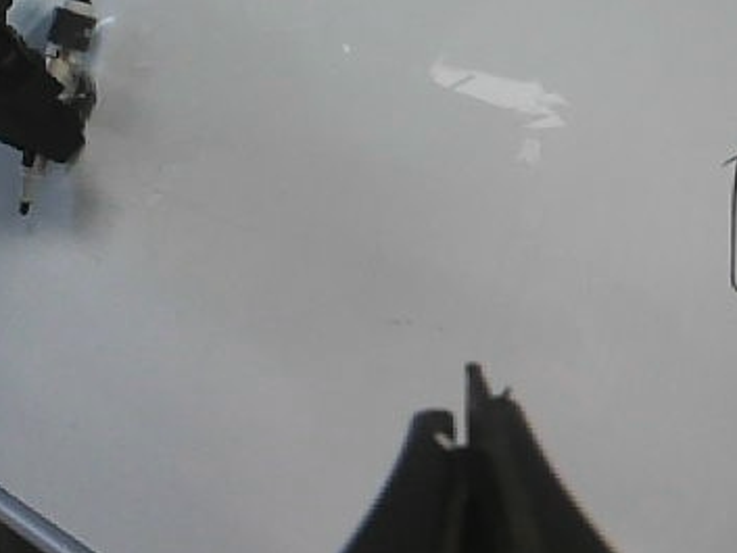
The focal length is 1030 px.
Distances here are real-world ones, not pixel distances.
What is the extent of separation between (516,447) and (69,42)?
0.58m

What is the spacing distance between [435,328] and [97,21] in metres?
0.31

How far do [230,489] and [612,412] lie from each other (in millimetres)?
228

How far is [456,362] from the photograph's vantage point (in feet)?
1.60

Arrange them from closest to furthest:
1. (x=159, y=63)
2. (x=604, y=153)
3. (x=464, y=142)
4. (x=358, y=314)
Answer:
(x=604, y=153)
(x=464, y=142)
(x=358, y=314)
(x=159, y=63)

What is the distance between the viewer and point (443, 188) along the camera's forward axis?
0.49 m

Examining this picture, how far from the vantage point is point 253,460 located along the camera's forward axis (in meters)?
0.56

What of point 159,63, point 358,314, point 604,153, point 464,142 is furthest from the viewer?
point 159,63

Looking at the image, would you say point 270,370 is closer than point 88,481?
Yes

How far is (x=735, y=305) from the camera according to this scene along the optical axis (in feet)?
1.34

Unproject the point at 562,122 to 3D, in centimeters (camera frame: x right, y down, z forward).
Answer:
(8.7, -6.9, 45.3)

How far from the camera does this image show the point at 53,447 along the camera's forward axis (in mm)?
660

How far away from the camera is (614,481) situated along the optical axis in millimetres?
439

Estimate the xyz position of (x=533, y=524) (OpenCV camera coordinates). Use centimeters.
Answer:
(1.4, 2.1, 8.7)

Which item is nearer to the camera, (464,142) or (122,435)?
(464,142)

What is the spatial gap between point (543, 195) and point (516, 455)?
0.37 metres

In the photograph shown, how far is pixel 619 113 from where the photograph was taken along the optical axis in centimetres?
43.8

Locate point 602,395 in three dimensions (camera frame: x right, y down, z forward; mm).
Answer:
(101, 51, 442)

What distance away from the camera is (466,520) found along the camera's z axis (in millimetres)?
94

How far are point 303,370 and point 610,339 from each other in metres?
0.17

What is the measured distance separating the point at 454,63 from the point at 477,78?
1.5cm

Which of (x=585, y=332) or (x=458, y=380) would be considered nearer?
(x=585, y=332)

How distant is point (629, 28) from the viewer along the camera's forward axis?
434mm
